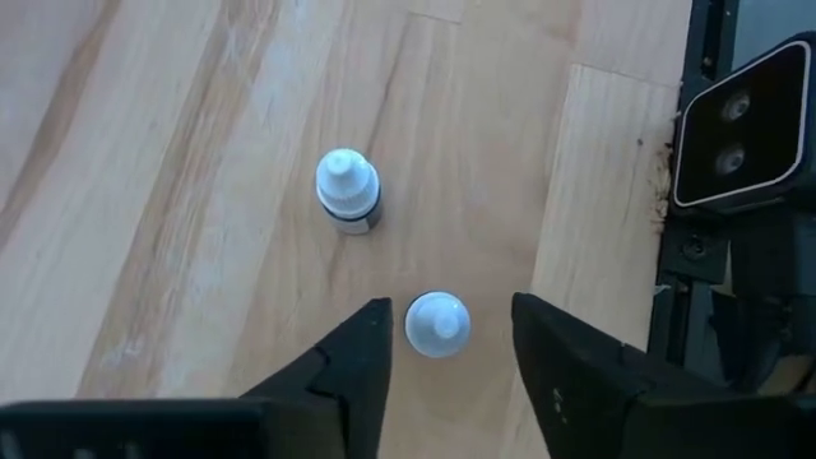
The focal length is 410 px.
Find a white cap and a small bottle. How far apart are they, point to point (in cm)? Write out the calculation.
White cap: at (437, 318), depth ≈ 9.9 cm
Small bottle: at (349, 191), depth ≈ 11.1 cm
Difference in the image plane ≈ 3.9 cm
Depth difference = 11.1 - 9.9 = 1.2 cm
Straight-line distance = √(difference in the image plane² + depth difference²) = √(3.9² + 1.2²) = 4.1 cm
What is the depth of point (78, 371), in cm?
13.9
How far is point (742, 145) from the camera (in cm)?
12.2
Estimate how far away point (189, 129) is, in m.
0.155
